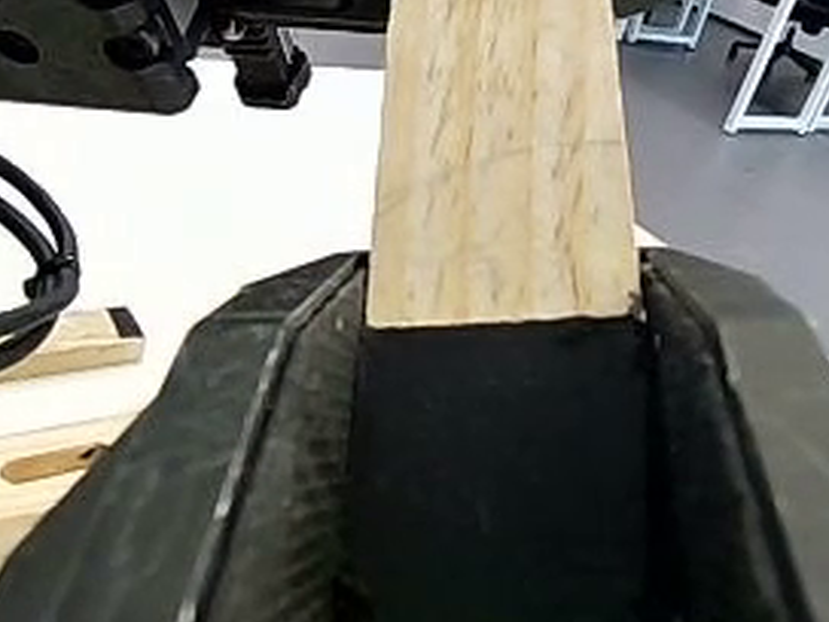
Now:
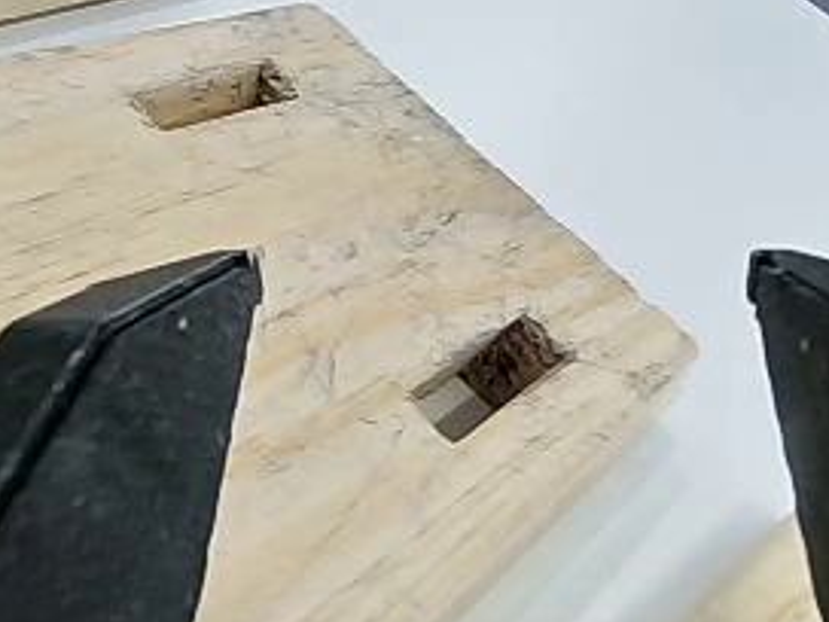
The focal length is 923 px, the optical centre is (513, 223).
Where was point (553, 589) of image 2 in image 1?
out of view
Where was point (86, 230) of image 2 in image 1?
out of view
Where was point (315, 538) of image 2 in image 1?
out of view
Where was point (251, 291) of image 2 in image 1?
on the gripper
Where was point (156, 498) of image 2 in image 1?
on the gripper
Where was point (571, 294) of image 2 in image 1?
out of view
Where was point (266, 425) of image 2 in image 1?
out of view
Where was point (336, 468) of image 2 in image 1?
out of view
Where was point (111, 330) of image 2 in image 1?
on the gripper
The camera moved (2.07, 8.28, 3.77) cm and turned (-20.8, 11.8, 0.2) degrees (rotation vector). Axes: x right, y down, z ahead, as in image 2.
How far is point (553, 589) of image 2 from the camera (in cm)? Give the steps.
Match in image 1: out of view, so can't triangulate
Depth ~ 18.0 cm
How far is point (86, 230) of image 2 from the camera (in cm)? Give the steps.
Match in image 1: out of view, so can't triangulate
Depth ~ 16.7 cm
